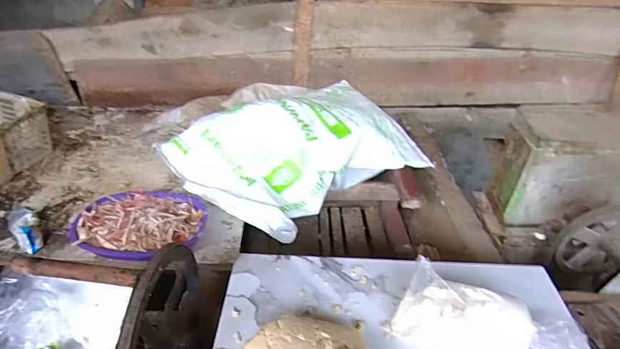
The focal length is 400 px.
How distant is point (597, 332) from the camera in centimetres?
56.0

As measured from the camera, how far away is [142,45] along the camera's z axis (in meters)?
1.408

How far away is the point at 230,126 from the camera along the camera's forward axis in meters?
1.071

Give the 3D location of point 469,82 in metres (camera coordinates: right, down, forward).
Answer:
(0.629, -0.365, 1.645)

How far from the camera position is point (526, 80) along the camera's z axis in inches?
65.07

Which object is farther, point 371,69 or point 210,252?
point 371,69

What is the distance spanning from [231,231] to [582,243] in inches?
31.54

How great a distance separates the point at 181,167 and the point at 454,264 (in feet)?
2.321

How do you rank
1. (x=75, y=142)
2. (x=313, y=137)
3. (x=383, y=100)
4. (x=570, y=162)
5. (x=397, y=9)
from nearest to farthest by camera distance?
1. (x=570, y=162)
2. (x=313, y=137)
3. (x=75, y=142)
4. (x=397, y=9)
5. (x=383, y=100)

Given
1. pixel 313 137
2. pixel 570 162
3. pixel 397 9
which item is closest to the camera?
pixel 570 162

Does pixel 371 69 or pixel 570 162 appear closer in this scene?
pixel 570 162

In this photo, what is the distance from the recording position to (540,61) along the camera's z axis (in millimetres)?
1610

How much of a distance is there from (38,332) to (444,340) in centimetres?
52.2

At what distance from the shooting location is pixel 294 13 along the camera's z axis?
56.99 inches

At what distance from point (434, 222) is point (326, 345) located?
0.773m

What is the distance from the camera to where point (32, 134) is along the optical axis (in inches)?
45.67

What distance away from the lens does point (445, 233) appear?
1.099 metres

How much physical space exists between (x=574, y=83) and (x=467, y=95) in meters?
0.431

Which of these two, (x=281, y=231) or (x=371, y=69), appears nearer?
(x=281, y=231)

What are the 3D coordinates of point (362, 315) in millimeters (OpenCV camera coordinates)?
(74, 203, 573)

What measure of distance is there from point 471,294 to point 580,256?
59.0 cm

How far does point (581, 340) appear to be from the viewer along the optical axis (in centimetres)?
52.8

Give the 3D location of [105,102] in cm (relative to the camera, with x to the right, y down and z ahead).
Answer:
(-78.6, -27.4, 150.4)
